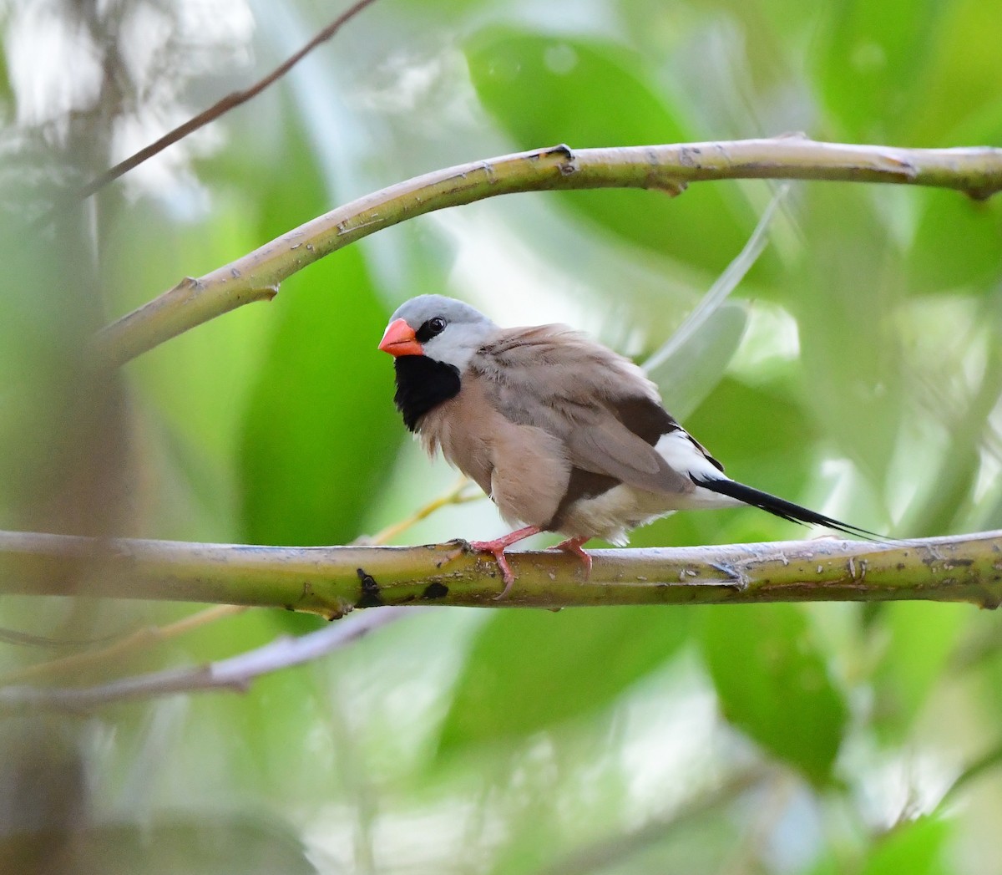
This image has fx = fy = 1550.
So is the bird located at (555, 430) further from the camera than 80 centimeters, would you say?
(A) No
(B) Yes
A
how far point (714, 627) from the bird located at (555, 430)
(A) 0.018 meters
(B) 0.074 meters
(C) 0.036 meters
B
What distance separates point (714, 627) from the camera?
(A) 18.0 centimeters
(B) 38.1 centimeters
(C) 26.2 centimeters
B
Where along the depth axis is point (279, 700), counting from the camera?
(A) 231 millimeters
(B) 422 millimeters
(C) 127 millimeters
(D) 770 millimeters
B
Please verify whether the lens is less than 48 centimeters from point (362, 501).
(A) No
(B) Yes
B
